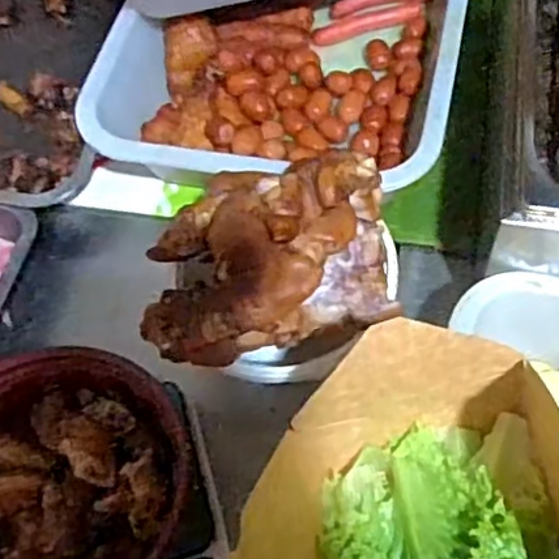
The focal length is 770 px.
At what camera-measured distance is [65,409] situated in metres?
0.561

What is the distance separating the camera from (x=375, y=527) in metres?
0.457

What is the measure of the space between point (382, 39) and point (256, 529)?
0.533 meters

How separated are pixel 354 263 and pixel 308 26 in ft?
1.128

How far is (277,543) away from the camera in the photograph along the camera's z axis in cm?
41.1

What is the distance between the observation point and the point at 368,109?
726 millimetres

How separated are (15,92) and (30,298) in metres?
0.204

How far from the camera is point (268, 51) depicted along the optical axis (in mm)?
747

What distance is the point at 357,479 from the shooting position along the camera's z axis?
0.478 metres

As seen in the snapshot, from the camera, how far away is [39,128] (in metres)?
0.754

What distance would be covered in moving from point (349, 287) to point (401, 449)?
122 millimetres

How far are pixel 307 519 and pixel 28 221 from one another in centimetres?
36.7

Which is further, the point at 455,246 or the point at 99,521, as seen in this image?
the point at 455,246

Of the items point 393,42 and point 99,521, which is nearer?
point 99,521

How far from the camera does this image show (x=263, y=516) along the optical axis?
40.6 cm

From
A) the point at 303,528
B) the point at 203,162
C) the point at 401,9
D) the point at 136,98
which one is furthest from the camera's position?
the point at 401,9

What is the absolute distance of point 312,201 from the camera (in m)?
0.533

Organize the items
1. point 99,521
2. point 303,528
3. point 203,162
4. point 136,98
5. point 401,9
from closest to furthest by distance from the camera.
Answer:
point 303,528 < point 99,521 < point 203,162 < point 136,98 < point 401,9

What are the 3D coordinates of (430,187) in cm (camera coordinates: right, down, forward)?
(13.8, -8.4, 68.6)

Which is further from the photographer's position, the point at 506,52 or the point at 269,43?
the point at 269,43

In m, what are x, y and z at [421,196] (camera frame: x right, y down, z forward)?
(0.129, -0.075, 0.680)

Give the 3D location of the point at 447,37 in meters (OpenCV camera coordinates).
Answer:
(0.147, -0.212, 0.647)

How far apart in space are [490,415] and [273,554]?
162mm
